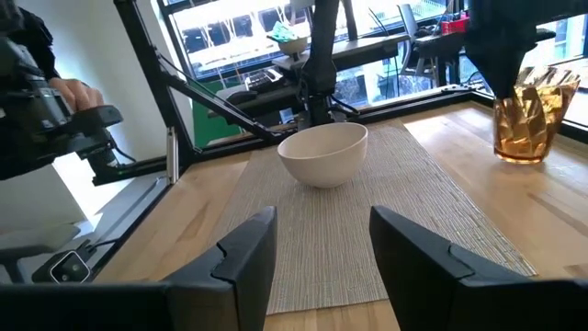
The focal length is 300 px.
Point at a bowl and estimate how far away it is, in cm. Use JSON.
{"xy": [319, 170], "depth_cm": 44.4}
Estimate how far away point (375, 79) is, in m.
3.294
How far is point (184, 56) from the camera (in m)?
3.348
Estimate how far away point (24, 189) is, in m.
2.317
